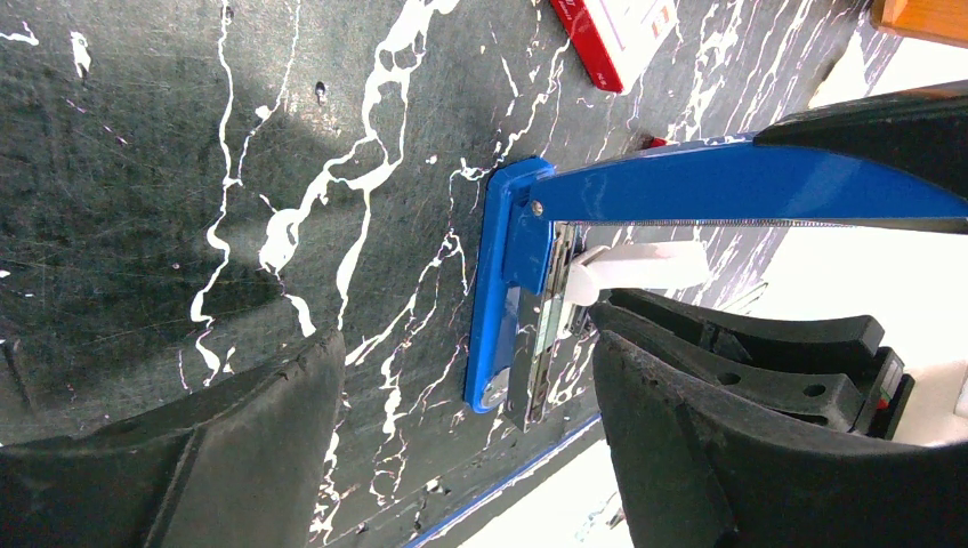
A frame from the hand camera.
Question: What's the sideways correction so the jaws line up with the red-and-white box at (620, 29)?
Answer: 2.2 inches right

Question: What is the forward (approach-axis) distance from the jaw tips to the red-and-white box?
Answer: roughly 4.0 inches

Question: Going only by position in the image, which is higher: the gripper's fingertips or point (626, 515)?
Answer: the gripper's fingertips

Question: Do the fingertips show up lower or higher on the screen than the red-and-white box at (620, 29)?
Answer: lower

